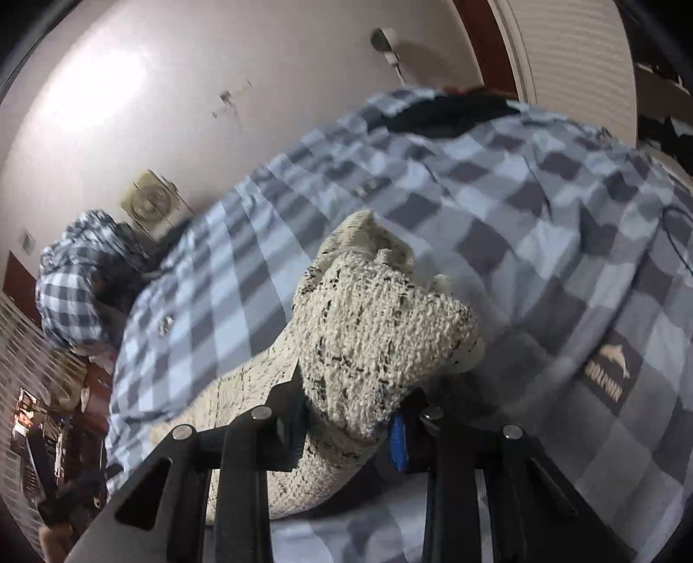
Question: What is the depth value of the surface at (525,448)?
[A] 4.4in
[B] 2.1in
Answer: [B] 2.1in

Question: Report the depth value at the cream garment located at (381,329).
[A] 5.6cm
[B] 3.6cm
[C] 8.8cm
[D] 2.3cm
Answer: [C] 8.8cm

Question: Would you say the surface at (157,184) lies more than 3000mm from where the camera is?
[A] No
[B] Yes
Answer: [A] No

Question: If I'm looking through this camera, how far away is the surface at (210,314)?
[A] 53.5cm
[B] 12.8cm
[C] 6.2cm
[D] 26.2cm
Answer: [A] 53.5cm

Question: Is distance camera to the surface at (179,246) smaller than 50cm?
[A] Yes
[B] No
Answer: [B] No

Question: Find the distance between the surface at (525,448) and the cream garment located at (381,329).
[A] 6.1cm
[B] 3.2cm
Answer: [A] 6.1cm

